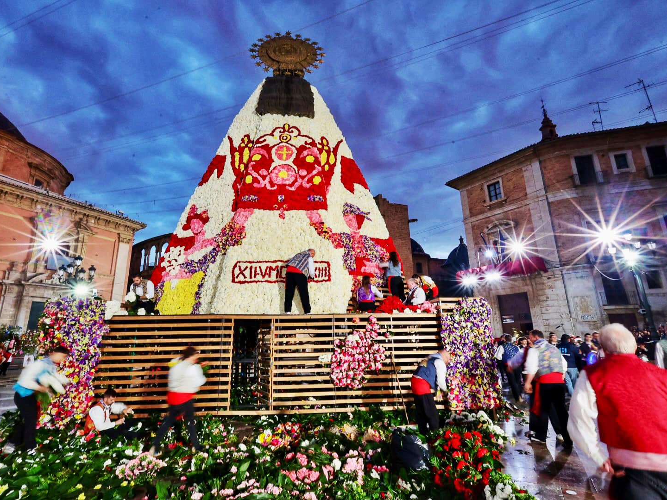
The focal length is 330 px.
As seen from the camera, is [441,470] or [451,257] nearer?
[441,470]

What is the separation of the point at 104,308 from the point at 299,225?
5.72 m

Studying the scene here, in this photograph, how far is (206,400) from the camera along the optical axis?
705 cm

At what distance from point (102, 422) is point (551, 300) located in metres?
24.5

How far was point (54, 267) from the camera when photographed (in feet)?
76.0

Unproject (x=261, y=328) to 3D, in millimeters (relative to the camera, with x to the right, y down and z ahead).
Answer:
(-2010, 2146, 8986)

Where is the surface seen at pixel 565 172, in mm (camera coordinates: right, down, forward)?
(16359, -5454, 23557)

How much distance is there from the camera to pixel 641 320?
19933 mm

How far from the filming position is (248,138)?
41.3 ft

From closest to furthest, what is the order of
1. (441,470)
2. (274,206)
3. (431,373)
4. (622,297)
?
1. (441,470)
2. (431,373)
3. (274,206)
4. (622,297)

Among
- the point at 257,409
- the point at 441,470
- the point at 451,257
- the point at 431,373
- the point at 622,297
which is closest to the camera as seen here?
the point at 441,470

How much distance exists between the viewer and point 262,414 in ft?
23.0

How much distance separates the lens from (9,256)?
68.8ft

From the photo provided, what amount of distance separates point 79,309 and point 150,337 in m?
1.49

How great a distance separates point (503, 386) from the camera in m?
12.5

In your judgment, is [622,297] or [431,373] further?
[622,297]

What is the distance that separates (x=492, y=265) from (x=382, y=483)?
938 inches

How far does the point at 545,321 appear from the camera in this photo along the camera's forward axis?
2186 cm

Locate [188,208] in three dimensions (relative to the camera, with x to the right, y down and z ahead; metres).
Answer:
(-5.50, -1.59, 12.25)

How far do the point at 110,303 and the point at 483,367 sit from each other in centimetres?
827

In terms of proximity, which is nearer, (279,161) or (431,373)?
(431,373)

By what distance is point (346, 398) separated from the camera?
716cm

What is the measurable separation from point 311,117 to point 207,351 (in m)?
9.65
